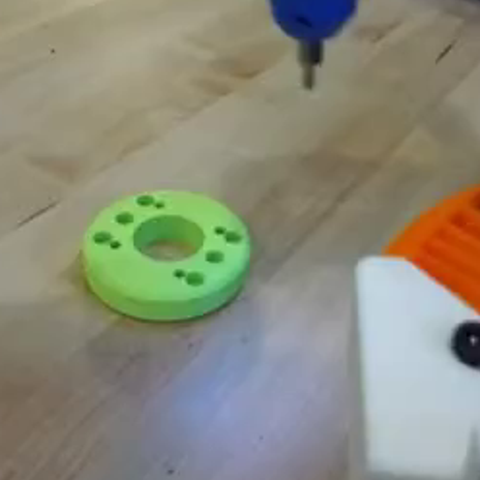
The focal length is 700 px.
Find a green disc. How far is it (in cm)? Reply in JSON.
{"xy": [165, 242], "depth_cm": 40.1}
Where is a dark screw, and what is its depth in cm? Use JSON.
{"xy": [475, 339], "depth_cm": 11.2}
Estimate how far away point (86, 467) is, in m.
0.291
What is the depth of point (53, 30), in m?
0.596
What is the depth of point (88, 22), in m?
0.615
